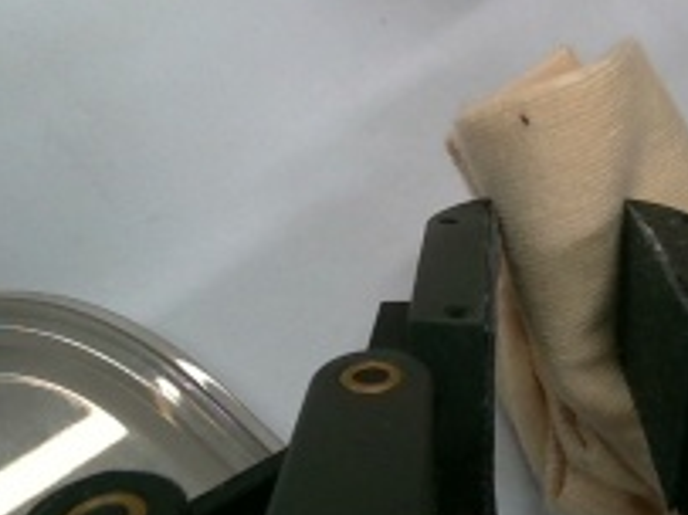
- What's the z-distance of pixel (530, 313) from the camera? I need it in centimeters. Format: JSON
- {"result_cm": 9.7}
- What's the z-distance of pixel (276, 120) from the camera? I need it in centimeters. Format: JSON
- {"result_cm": 13.7}
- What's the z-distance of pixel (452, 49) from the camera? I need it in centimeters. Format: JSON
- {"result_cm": 14.8}
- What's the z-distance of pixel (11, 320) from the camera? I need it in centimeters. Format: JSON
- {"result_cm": 11.7}
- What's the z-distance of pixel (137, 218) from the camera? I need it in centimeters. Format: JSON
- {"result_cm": 12.7}
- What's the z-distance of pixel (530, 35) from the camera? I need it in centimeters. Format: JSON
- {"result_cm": 15.2}
